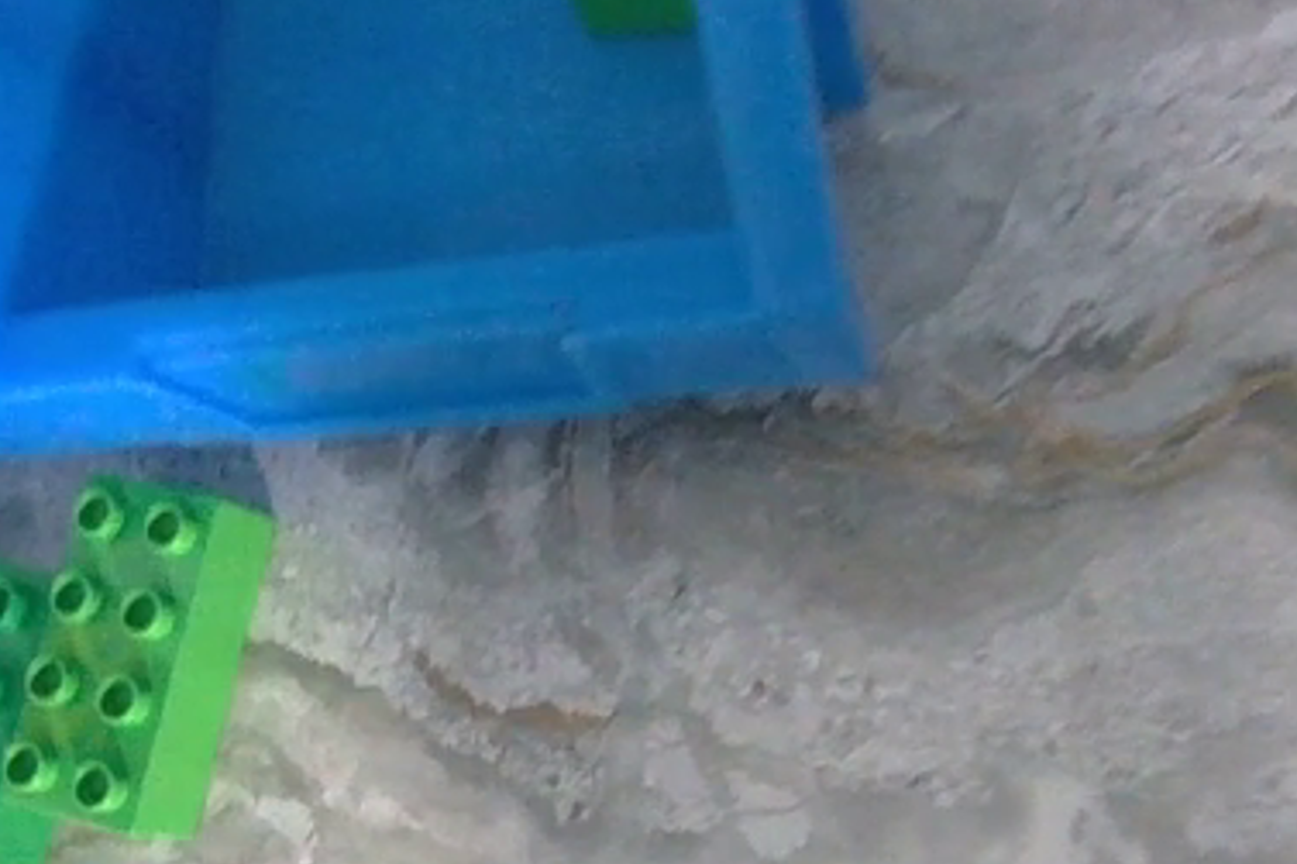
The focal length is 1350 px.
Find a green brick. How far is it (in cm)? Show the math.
Pixel: (149, 607)
Endpoints: (94, 822), (180, 489)
Span in the image = √((180 − 94)² + (822 − 489)²) = 344 px
True span ≈ 6.2 cm
Depth = focal length × true span ÷ span in the image = 1350 × 6.2 ÷ 344 = 24.3 cm
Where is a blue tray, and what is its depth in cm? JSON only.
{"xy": [111, 132], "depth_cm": 25.2}
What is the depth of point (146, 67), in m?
0.264
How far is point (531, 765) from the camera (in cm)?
24.1
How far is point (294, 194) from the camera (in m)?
0.275
